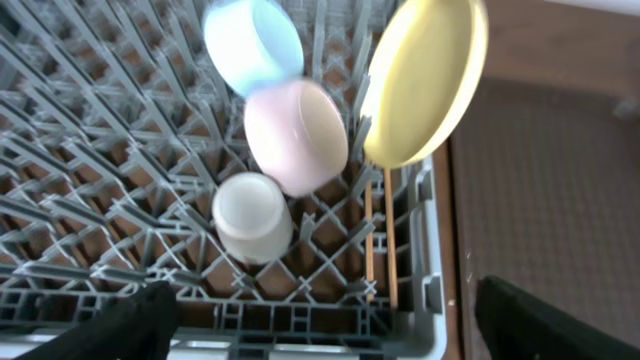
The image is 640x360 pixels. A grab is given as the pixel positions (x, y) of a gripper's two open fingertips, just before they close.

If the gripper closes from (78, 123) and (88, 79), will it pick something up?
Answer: No

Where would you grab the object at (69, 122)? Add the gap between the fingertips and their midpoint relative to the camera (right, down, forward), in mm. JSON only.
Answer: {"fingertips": [[26, 110], [74, 100]], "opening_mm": 44, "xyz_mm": [-279, -77, 330]}

